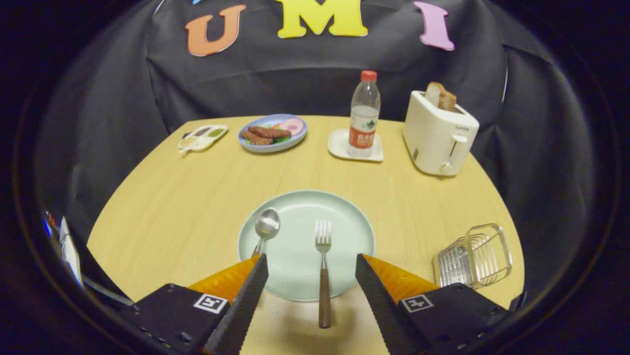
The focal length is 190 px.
**I'd like to know which is nearer the camera: the spot at pixel 204,99 or the spot at pixel 428,130.
(1) the spot at pixel 428,130
(2) the spot at pixel 204,99**
1

**What's the depth of the spot at pixel 355,231 in this frame?
(1) 150 mm
(2) 290 mm**
2

**Say how much deeper the spot at pixel 336,65 sits than the spot at pixel 282,134.
(1) 58 mm
(2) 34 mm
(3) 98 mm**
3

**Compute the depth of the spot at pixel 415,97 in camera coordinates.
(1) 122 mm
(2) 715 mm
(3) 220 mm
(4) 396 mm**
4

**what is distance of the spot at pixel 277,264 to the camera
(1) 249 mm
(2) 123 mm
(3) 175 mm**
1

